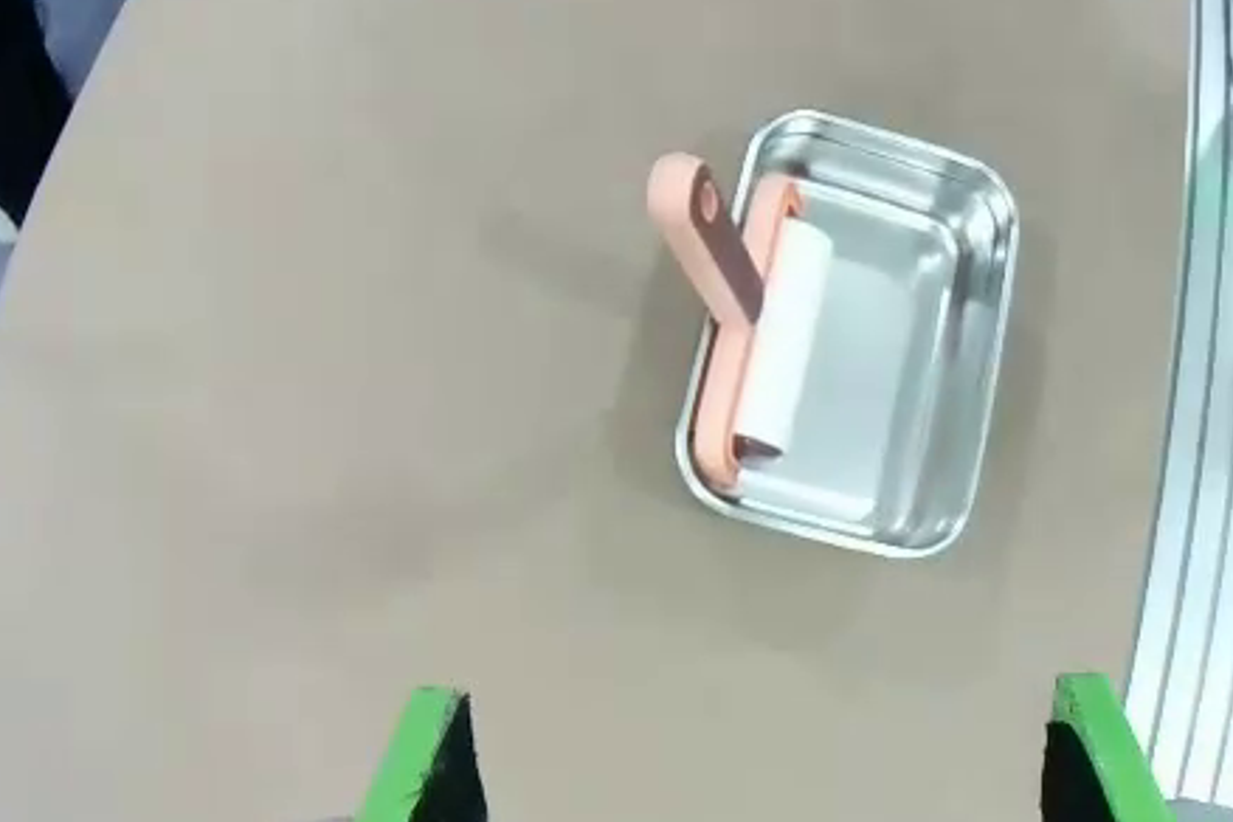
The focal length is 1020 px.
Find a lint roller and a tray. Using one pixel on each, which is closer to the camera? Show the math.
Lint roller: at (738, 395), depth ≈ 41.6 cm
Tray: at (876, 477), depth ≈ 47.4 cm
Compare the depths: 41.6 < 47.4
Closer to the camera: lint roller
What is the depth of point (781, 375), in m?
0.427
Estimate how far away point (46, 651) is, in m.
0.391
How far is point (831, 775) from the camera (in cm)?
44.5
